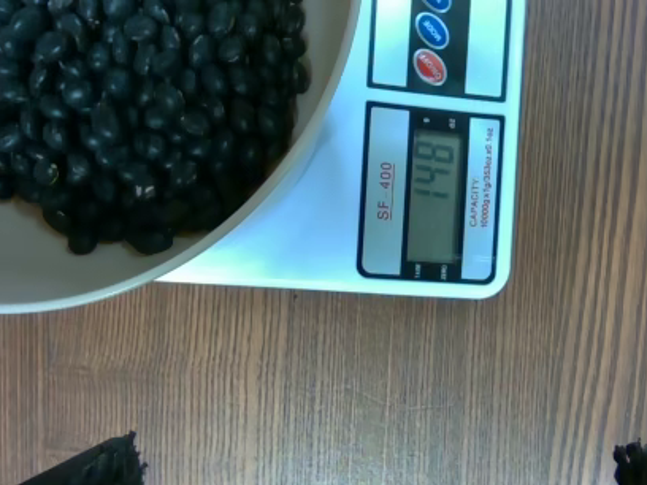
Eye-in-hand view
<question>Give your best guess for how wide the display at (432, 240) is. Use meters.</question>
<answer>Probably around 0.02m.</answer>
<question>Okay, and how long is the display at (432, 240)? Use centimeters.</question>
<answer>It's 5cm long.</answer>
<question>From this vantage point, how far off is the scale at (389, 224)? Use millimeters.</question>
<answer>About 199mm from the camera.</answer>
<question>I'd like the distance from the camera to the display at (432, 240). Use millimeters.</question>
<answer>202mm from the camera.</answer>
